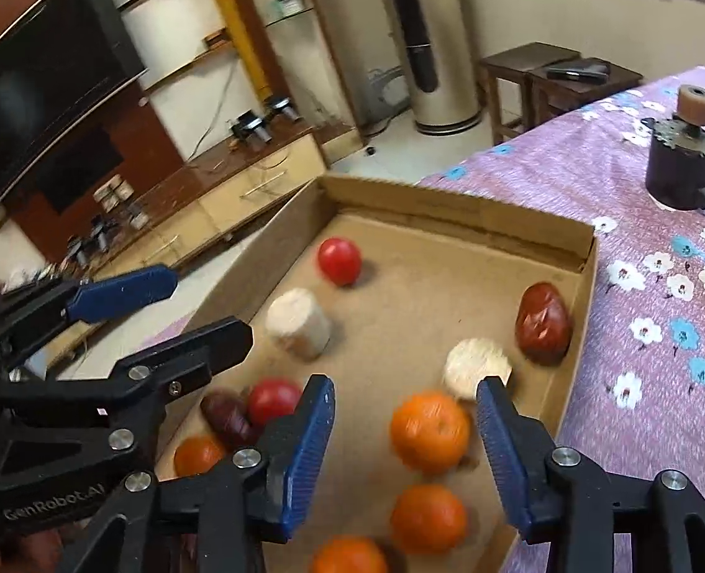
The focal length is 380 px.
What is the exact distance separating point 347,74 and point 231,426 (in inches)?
80.30

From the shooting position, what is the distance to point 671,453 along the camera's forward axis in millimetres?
125

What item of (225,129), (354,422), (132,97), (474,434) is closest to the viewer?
(474,434)

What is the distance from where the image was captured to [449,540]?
128mm

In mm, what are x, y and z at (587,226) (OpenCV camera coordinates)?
(131, -34, 184)

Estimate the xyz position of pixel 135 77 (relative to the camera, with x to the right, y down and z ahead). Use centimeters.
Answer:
(-102.3, -93.0, 134.8)

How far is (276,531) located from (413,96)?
201.8 centimetres

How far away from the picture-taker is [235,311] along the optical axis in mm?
256

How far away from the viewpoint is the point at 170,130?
1.718 metres

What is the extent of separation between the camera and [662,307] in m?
0.175

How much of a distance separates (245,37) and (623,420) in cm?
195.1

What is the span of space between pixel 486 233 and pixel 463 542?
0.181m

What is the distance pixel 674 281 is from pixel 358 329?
207 mm

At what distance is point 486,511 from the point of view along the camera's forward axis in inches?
5.75

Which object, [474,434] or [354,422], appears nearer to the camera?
[474,434]

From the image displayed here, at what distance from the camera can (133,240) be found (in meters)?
1.517

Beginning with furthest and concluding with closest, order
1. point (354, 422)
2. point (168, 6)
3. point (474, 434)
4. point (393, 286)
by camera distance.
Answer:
point (168, 6) → point (393, 286) → point (354, 422) → point (474, 434)

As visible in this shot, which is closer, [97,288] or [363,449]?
[97,288]

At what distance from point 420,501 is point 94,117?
209.2 centimetres

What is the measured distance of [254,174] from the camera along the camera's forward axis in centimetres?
158.7

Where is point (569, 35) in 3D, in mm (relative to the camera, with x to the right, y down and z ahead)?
(823, -1013, 1101)

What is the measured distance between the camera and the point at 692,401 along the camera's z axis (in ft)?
0.441

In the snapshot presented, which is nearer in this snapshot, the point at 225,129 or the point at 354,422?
the point at 354,422
